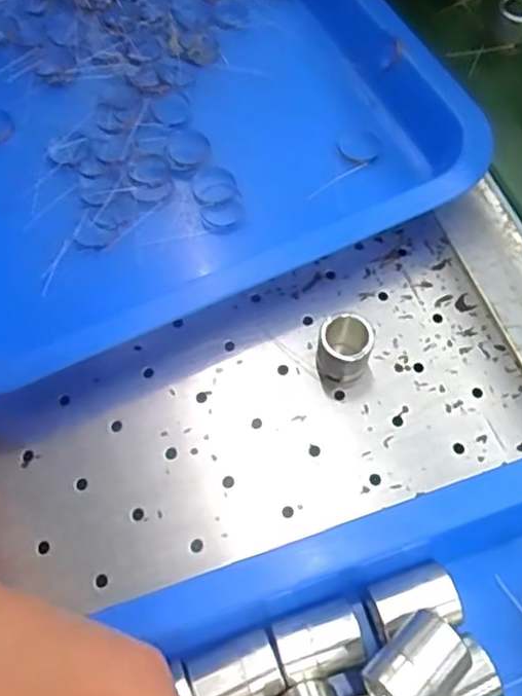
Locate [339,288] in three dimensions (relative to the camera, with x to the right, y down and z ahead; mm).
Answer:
(39, -30, 335)

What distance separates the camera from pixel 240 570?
25.6 cm

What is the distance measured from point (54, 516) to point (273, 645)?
105 millimetres

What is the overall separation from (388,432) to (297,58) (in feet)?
0.717

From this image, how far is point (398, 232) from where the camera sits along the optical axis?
0.347 meters

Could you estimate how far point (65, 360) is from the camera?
287 mm

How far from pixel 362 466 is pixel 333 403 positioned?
1.18 inches

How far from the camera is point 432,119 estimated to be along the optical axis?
33.9cm

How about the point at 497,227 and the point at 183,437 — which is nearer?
the point at 183,437

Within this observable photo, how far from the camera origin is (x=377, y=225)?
311mm

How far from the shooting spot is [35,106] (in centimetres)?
37.8

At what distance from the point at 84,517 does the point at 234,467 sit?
2.58 inches

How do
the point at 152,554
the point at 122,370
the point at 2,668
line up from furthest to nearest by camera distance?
the point at 122,370 → the point at 152,554 → the point at 2,668

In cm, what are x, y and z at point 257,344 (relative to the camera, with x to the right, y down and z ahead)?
(-0.2, -0.3, 32.5)

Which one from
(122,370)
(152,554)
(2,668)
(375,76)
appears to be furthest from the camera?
(375,76)

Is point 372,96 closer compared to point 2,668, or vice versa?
point 2,668

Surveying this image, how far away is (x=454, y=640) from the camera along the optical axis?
24.1 cm

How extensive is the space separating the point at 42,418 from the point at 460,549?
18.6cm

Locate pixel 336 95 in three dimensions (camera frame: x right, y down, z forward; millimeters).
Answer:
(42, -141, 364)

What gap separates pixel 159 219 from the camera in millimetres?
347

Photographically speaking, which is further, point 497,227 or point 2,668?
point 497,227

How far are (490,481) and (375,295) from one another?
0.106 metres

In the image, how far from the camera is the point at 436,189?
12.44 inches
